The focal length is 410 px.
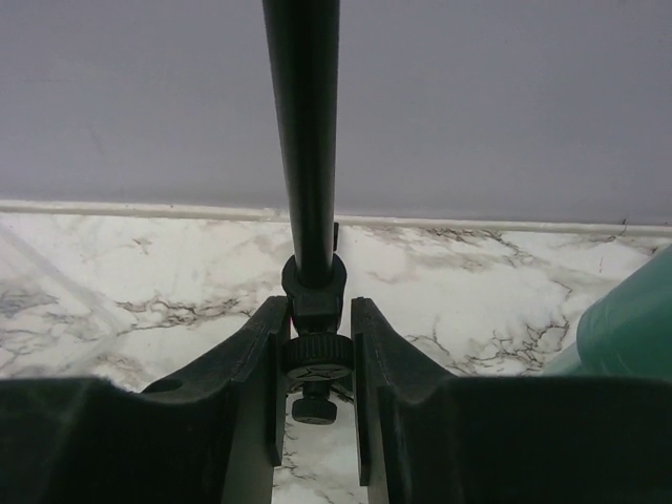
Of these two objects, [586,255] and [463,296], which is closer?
[463,296]

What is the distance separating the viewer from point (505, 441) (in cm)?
3.1

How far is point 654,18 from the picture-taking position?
0.626 ft

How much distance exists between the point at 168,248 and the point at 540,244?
282 millimetres

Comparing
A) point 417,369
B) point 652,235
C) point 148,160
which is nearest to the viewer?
point 417,369

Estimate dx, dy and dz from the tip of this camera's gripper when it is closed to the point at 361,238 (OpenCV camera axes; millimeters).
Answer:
(23, -31, 164)

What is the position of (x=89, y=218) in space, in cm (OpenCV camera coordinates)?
(-19.1, -2.7, 31.3)

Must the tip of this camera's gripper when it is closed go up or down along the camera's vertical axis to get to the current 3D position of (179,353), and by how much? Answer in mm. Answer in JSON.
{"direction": "down", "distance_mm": 44}

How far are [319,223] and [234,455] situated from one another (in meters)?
0.050

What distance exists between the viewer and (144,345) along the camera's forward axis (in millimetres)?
267

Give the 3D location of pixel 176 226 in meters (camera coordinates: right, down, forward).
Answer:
(-0.123, -0.021, 0.312)

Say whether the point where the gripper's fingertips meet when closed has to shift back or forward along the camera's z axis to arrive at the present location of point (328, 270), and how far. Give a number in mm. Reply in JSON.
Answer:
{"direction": "back", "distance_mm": 35}

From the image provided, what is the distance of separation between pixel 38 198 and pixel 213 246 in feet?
0.489

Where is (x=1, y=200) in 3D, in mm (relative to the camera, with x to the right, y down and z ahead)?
(-264, -42, 319)

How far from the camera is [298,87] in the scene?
2.49 inches

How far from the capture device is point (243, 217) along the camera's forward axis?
319mm

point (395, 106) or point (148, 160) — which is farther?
point (148, 160)

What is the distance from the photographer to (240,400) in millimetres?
69

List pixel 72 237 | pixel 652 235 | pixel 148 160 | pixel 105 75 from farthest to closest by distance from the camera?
pixel 652 235, pixel 72 237, pixel 148 160, pixel 105 75

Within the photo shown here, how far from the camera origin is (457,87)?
22.6 cm

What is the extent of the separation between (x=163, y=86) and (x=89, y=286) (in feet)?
0.491

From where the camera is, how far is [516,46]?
204mm

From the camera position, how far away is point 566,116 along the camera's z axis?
24.1 centimetres

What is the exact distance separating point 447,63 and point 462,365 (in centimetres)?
18.3

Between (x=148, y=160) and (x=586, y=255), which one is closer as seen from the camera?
(x=148, y=160)

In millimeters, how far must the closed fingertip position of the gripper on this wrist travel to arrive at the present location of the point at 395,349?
58
